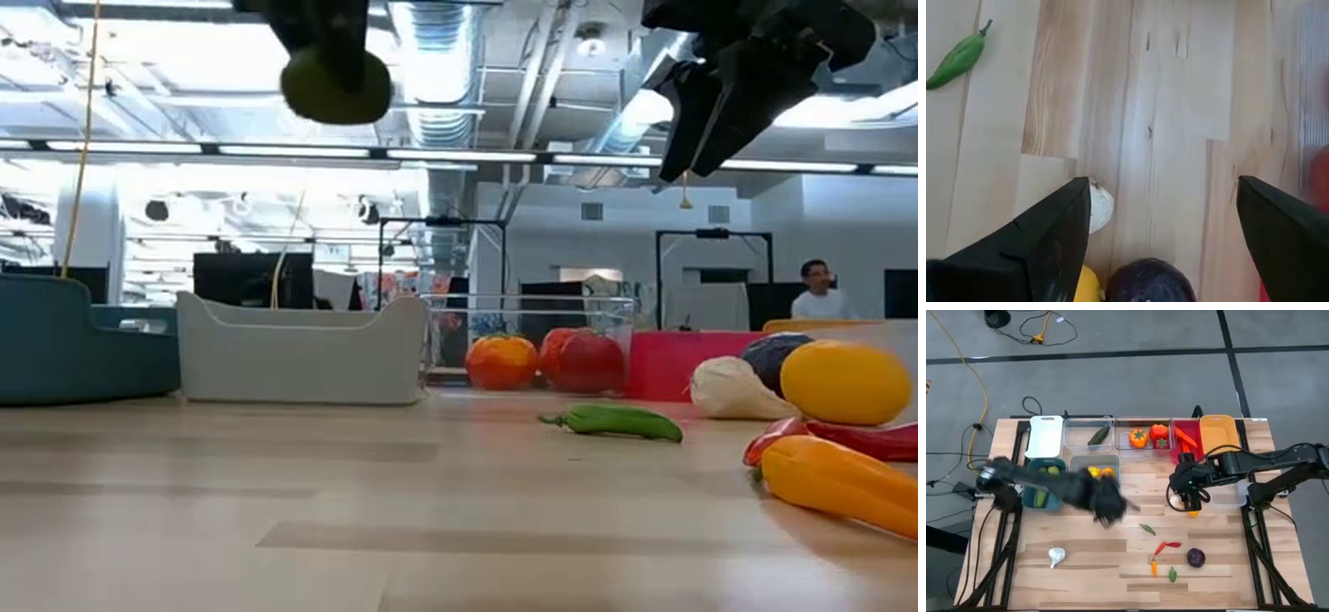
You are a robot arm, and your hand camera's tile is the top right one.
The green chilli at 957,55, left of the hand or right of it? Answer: Left, as far as I can tell.
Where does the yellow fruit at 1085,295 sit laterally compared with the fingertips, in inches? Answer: Should be 1.6 in left.
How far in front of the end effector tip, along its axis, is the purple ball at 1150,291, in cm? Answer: Approx. 7.8 cm.
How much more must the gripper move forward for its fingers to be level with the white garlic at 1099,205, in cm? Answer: Looks like 10.5 cm.
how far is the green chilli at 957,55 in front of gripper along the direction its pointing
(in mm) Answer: Around 155 mm to go.
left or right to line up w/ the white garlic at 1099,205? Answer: The answer is left.
